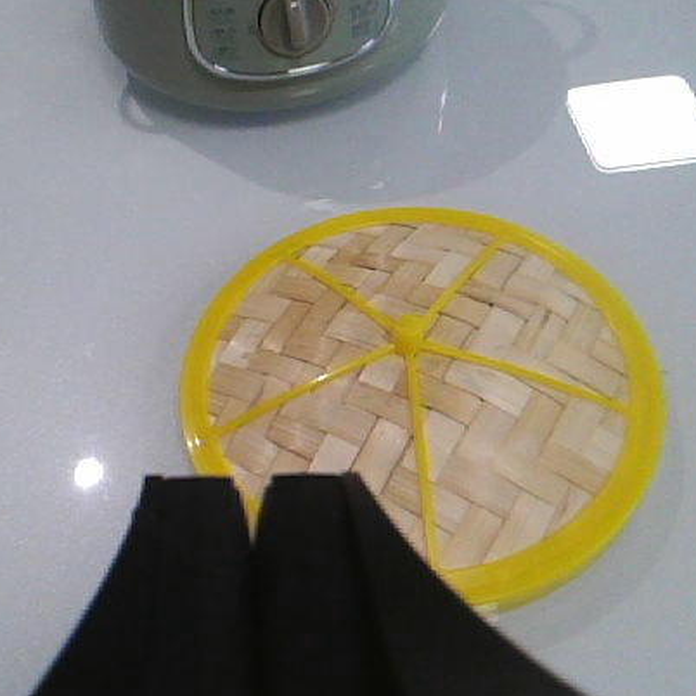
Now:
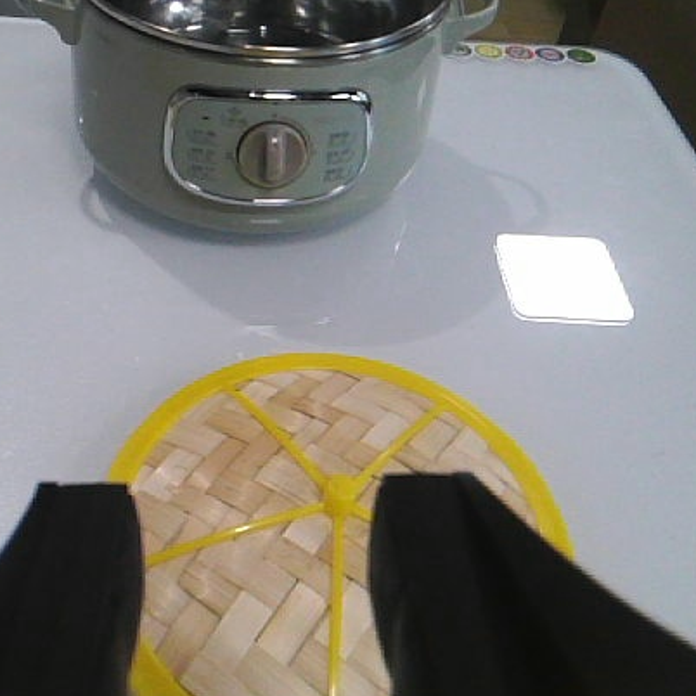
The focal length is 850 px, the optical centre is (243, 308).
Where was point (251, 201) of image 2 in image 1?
[283, 73]
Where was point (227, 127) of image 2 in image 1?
[244, 0]
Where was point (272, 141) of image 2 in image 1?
[291, 5]
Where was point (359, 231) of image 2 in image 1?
[399, 88]
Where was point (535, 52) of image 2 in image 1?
out of view
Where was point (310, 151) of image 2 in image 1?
[332, 9]
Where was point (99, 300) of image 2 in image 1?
[153, 200]
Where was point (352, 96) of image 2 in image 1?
out of view
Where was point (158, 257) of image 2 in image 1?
[203, 150]
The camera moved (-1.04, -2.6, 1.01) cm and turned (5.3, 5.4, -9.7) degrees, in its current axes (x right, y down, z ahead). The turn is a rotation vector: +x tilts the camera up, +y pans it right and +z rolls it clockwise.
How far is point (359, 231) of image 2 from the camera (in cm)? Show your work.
In image 1: (399, 88)
Lens distortion: small
Corrected for the turn = (399, 88) rotated by (-5.3, -5.4, 9.7) degrees = (343, 194)
Disparity in y = 194 - 231 = -37 px
Pixels from centre = 194 - 308 = -114 px
Depth = (focal length × move down - pixels from centre × move ahead) / disparity = (850 × (-2.6) - (-114) × 1.01) / (-37) = (-2210 - (-115.14)) / (-37) = -2094.86 / (-37) = 56.6 cm
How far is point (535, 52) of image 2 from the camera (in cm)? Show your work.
In image 1: out of view, so can't triangulate
Depth by eye ≈ 76.9 cm
